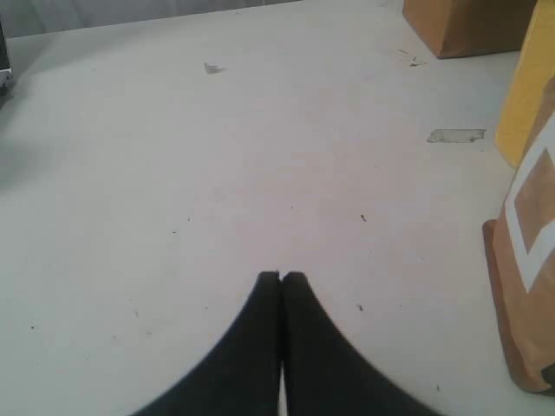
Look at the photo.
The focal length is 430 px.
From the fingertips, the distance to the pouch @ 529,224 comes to 17.5 cm.
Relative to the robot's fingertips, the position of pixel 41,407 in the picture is lower.
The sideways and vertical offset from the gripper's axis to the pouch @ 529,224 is 13.4 cm right and 2.8 cm down.
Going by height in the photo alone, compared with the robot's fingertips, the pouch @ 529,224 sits higher.
